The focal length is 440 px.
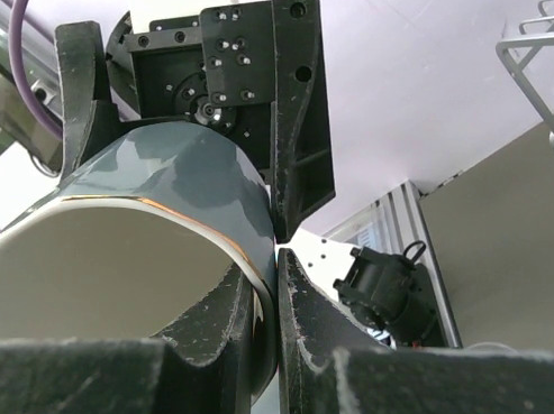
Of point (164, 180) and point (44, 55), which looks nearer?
point (164, 180)

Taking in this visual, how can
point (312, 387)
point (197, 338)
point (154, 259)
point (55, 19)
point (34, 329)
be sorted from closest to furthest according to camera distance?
1. point (312, 387)
2. point (197, 338)
3. point (34, 329)
4. point (154, 259)
5. point (55, 19)

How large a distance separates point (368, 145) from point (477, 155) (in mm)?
199

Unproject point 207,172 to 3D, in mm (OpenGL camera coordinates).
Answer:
(-21, 11, -134)

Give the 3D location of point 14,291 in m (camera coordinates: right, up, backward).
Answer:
(-0.073, -0.023, -0.122)

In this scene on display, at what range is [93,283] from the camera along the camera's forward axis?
142mm

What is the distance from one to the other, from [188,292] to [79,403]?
12.9cm

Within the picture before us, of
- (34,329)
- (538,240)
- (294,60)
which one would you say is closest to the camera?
(34,329)

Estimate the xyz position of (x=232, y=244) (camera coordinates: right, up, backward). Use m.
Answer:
(-0.011, -0.009, -0.108)

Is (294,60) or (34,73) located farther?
(34,73)

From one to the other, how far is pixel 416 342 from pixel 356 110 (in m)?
0.388

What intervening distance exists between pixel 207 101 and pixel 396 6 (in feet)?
1.701

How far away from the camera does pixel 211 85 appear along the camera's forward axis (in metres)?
0.223

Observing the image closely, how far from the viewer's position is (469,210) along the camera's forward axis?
67.0 cm

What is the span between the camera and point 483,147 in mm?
778

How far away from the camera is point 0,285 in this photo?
118 mm

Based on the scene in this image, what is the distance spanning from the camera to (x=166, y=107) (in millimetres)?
239

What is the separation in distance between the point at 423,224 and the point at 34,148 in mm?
719

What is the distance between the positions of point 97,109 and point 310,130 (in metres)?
0.100

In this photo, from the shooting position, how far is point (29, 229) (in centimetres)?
11.7

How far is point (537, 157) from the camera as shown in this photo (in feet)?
2.061

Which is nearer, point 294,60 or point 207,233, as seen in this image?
point 207,233

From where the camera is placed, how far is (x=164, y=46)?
0.231 m
